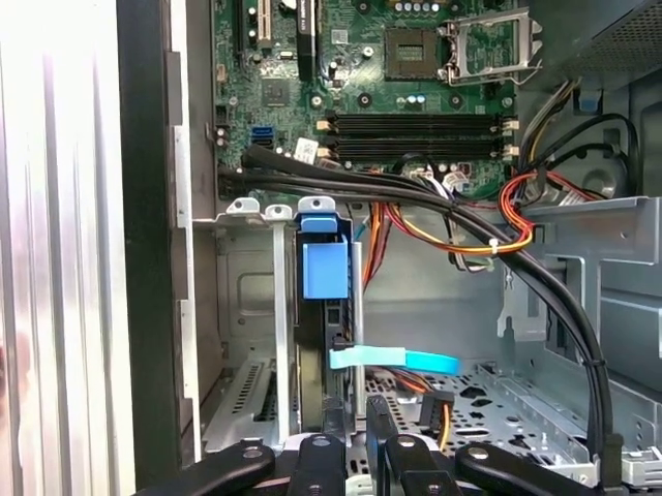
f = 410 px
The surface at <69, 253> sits 0.340 m from the camera.
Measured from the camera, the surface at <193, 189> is 0.274 m away.
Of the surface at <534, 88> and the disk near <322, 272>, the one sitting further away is the surface at <534, 88>.
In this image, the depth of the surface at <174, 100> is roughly 0.176 m.
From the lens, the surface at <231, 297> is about 0.343 m away.
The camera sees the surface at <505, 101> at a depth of 0.334 m.
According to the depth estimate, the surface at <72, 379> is 0.345 m from the camera.
